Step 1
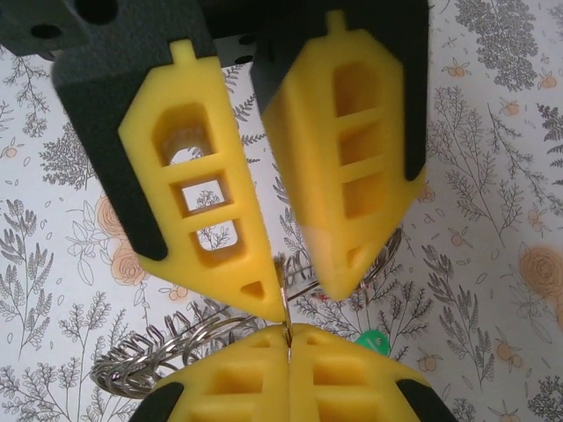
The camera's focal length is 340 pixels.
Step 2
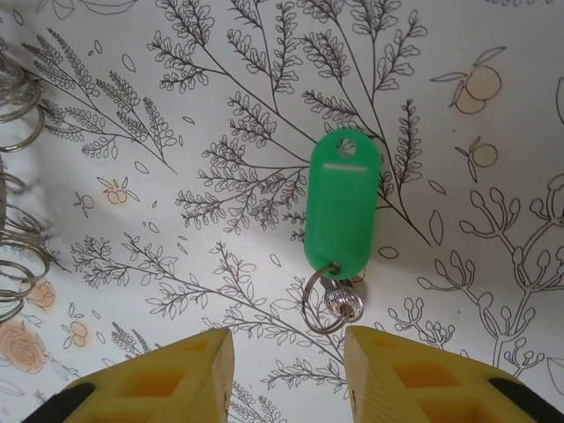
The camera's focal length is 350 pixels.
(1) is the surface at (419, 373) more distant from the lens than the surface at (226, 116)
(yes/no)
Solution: No.
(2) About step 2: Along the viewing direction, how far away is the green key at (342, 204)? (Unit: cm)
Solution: 10.8 centimetres.
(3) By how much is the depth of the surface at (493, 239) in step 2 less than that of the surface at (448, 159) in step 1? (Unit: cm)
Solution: 19.5 centimetres.
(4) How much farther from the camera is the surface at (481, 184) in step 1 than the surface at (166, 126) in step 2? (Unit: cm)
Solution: 17.5 centimetres.
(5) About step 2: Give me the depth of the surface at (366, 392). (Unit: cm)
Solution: 7.2 centimetres.
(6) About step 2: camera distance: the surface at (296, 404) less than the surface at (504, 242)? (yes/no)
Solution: No.
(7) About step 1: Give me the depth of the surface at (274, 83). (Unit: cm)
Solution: 9.0 centimetres.
